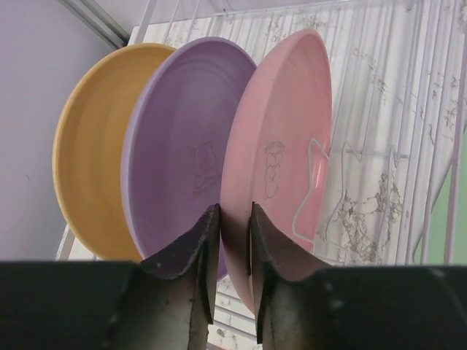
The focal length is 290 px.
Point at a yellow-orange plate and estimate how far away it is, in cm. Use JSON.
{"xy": [90, 134], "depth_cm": 22.1}
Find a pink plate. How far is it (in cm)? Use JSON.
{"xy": [284, 112], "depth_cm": 20.8}
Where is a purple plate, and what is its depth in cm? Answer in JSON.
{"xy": [185, 109], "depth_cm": 21.0}
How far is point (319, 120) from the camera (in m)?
0.262
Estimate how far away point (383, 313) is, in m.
0.031
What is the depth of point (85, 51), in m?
0.484
